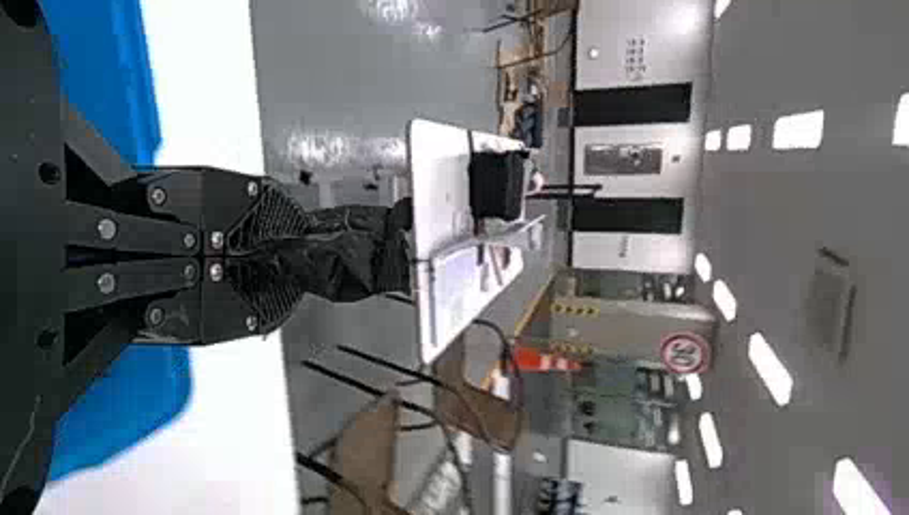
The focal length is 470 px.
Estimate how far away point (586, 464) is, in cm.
944.2
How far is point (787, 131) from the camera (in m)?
4.608
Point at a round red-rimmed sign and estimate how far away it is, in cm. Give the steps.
Pixel: (687, 348)
Edge pixels: (661, 352), (710, 352)
Apparent size = 710 - 661 = 49 px
Actual size ~ 45.1 cm
Depth = focal length * actual size / apparent size = 470 * 45.1 / 49 = 432.6 cm
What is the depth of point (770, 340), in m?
4.827
